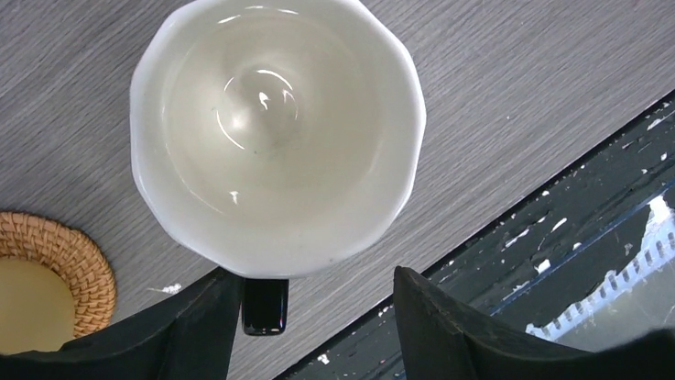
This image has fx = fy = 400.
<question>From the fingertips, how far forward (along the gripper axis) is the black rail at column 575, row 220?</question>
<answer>Roughly 0.105 m.</answer>
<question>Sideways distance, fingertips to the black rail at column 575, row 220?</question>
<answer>Right: 0.189 m.</answer>
